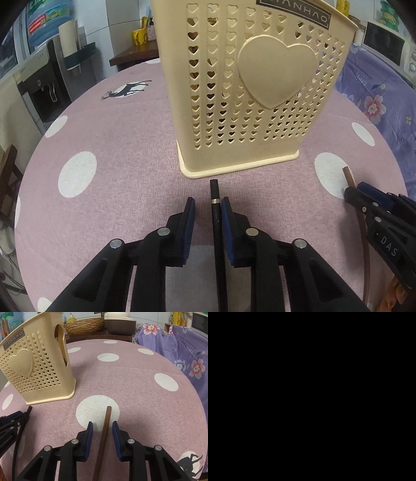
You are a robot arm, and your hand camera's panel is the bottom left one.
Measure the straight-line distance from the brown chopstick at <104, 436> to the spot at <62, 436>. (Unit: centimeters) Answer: 6.4 centimeters
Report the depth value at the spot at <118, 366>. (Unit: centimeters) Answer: 23.5 centimeters
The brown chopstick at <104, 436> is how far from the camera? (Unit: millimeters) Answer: 118 millimeters
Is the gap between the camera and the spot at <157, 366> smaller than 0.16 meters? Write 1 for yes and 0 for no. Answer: 0
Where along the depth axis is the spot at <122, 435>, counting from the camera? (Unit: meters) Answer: 0.087 meters
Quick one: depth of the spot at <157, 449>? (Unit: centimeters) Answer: 5.9 centimeters
